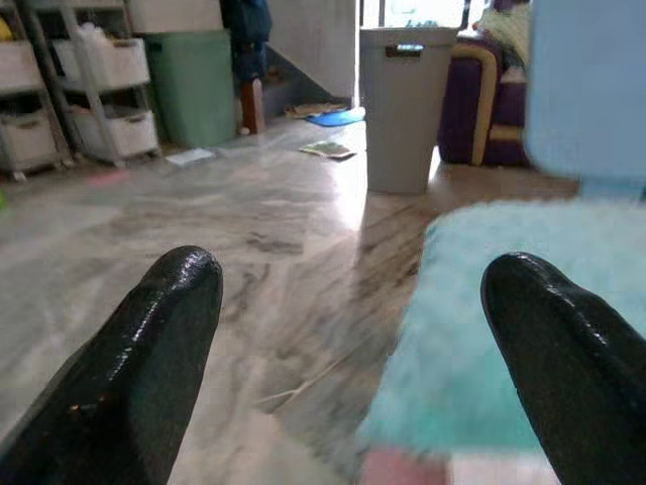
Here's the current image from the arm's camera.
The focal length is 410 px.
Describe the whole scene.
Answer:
A black two-fingered gripper looks out over a shiny, marbled floor inside a room. A fluffy patch of fabric lies on the right, with tall containers, a shelf rack of baskets and part of a padded seat further back. Bright light comes in from an opening at the back.
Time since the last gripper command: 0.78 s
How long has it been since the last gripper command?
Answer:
0.78 s
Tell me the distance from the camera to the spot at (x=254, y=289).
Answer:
102.5 cm
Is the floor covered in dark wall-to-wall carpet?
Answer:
No, it's a shiny, marble-like floor.
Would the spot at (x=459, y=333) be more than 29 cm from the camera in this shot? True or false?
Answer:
false
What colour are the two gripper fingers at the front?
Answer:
The gripper fingers are black.
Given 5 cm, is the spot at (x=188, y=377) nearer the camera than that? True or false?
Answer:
false
